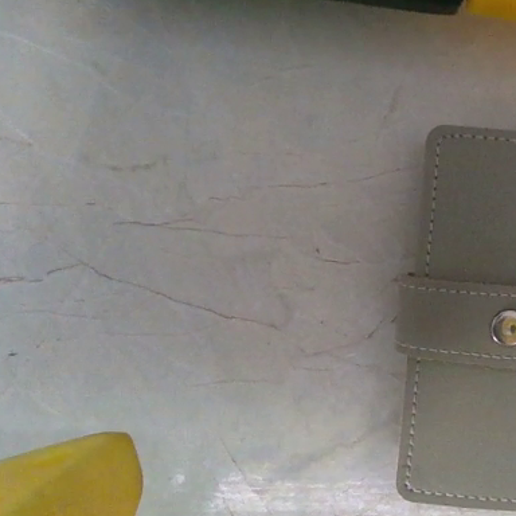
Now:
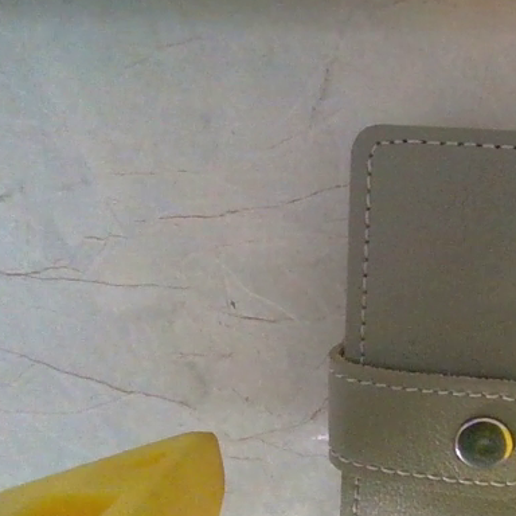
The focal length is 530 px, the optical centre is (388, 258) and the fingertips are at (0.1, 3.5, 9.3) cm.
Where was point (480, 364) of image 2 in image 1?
[506, 276]
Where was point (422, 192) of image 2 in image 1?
[471, 167]
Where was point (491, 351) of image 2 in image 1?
[513, 267]
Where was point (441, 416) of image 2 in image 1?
[481, 310]
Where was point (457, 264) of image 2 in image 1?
[492, 212]
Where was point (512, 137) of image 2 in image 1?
out of view
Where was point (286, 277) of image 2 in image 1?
[358, 231]
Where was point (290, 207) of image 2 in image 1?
[364, 182]
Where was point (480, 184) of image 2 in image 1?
[507, 163]
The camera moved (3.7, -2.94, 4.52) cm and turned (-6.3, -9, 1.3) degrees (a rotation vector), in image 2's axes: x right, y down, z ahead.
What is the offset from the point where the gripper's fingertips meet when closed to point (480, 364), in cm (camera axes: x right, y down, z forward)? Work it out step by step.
Match in image 1: (506, 276)
Lens distortion: small
Without the rotation = (506, 276) rotated by (6.3, 9, -1.3) degrees = (598, 213)
Shift in y = 213 - 364 = -151 px
Pixels from centre = 213 - 258 = -45 px
Depth = (focal length × move down - pixels from centre × move ahead) / shift = (530 × (-2.94) - (-45) × 4.52) / (-151) = (-1558.2 - (-203.4)) / (-151) = -1354.8 / (-151) = 9.0 cm
Right of the camera = (x - centre x) × depth / focal length = (480 - 388) × 9.0 / 530 = 1.6 cm
Down from the camera = (y - centre y) × depth / focal length = (364 - 258) × 9.0 / 530 = 1.8 cm
From the fingertips = (right, down, depth) - fingertips = (1.6, 1.8, 9.0) - (0.1, 3.5, 9.3) = (1.5, -1.7, -0.3) cm
Would closing now pinch that exact spot? maybe
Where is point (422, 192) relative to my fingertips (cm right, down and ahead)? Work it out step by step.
Match in image 1: (471, 167)
Lens distortion: small
Without the rotation = (471, 167) rotated by (6.3, 9, -1.3) degrees = (560, 98)
Shift in x = 560 - 422 = 138 px
Pixels from centre = 560 - 388 = 172 px
Depth = (focal length × move right - pixels from centre × move ahead) / shift = (530 × 3.7 - 172 × 4.52) / 138 = (1961 - 777.44) / 138 = 1183.56 / 138 = 8.6 cm
Right of the camera = (x - centre x) × depth / focal length = (422 - 388) × 8.6 / 530 = 0.6 cm
Down from the camera = (y - centre y) × depth / focal length = (192 - 258) × 8.6 / 530 = -1.1 cm
From the fingertips = (right, down, depth) - fingertips = (0.6, -1.1, 8.6) - (0.1, 3.5, 9.3) = (0.5, -4.6, -0.7) cm
Would closing now pinch that exact spot? no
